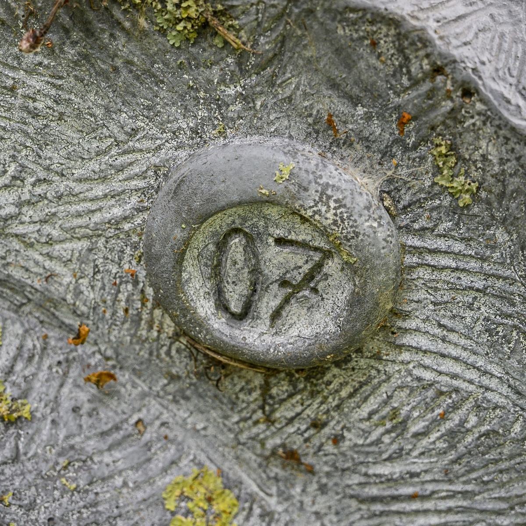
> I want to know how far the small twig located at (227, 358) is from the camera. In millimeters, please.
Approx. 203 mm.
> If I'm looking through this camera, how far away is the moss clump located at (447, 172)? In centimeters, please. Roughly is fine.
Approx. 18 cm.
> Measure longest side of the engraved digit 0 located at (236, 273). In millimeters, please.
Approx. 25 mm.
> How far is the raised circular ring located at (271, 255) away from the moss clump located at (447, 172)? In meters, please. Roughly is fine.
Approx. 0.05 m.
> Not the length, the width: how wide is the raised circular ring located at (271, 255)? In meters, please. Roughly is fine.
Approx. 0.07 m.
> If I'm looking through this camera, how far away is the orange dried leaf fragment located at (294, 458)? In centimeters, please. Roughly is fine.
Approx. 21 cm.
